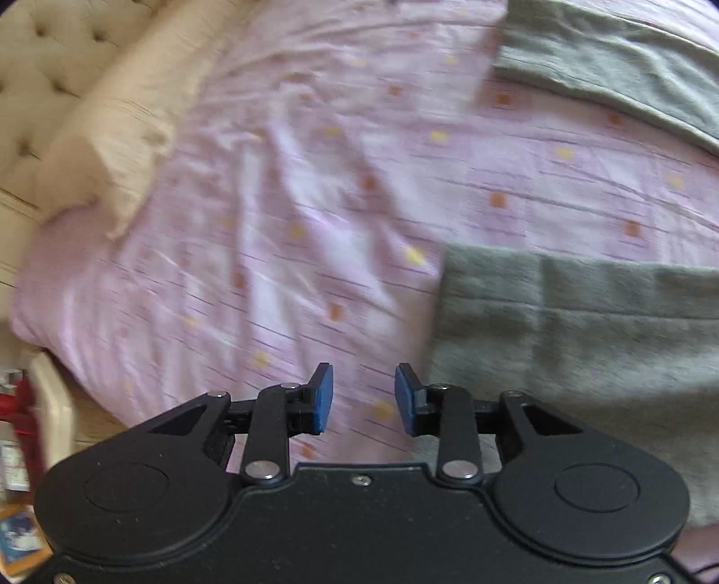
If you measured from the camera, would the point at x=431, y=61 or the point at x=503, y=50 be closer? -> From the camera's viewpoint, the closer of the point at x=431, y=61 and the point at x=503, y=50 is the point at x=503, y=50.
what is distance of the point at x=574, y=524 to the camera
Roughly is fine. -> Along the camera's viewing axis, the point at x=574, y=524 is 4 cm out.
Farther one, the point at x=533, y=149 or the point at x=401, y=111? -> Given the point at x=533, y=149 and the point at x=401, y=111, the farther one from the lens is the point at x=401, y=111.
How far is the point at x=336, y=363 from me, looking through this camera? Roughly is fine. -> Measured from the camera, the point at x=336, y=363 is 18 cm away.
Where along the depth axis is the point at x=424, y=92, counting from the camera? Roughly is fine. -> The point at x=424, y=92 is at a depth of 21 cm.
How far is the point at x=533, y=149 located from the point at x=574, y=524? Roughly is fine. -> Going straight from the point at x=533, y=149 to the point at x=574, y=524 covers 19 cm.
